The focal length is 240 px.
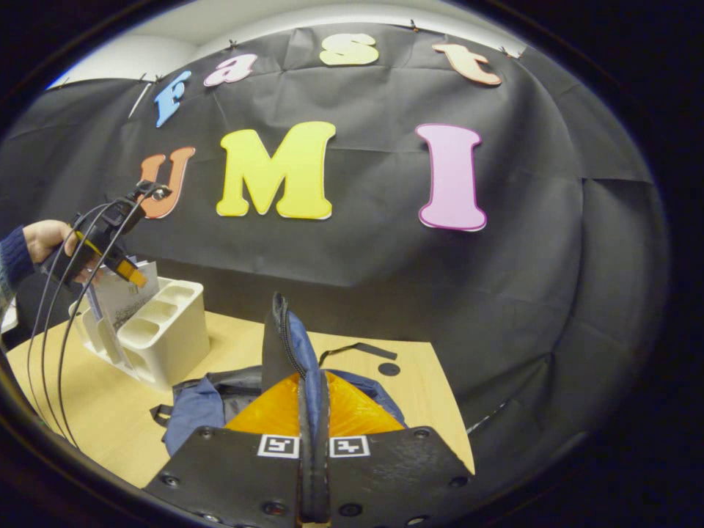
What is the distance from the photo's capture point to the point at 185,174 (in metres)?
0.629

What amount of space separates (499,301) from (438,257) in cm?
22.4

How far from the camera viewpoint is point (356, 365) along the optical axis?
538 mm

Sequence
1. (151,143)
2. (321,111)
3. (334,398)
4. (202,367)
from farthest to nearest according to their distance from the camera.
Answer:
(151,143), (321,111), (202,367), (334,398)

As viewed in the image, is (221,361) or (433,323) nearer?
(221,361)

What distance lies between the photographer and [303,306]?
0.641 m

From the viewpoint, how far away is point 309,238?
59.7cm

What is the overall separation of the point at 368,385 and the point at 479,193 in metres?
0.524

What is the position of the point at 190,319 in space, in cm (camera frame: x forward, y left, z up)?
(40.8, 33.5, -12.6)

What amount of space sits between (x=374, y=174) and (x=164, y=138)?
84.9 cm

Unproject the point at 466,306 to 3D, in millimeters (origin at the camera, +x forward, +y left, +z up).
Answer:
(584, -311, -118)

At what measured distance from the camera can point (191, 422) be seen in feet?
0.779

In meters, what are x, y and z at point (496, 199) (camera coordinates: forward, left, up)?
(0.489, -0.356, 0.182)

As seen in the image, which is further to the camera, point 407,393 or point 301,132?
point 301,132

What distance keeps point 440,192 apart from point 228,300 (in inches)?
26.85

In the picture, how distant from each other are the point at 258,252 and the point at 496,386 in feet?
2.810

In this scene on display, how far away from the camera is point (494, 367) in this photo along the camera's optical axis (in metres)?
0.560

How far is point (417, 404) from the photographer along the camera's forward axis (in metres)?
0.410

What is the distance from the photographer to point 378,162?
544 mm

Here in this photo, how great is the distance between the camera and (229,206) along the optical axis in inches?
24.43

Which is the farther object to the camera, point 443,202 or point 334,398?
point 443,202

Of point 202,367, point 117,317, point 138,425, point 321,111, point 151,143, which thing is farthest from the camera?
point 151,143

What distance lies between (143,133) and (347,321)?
4.151ft
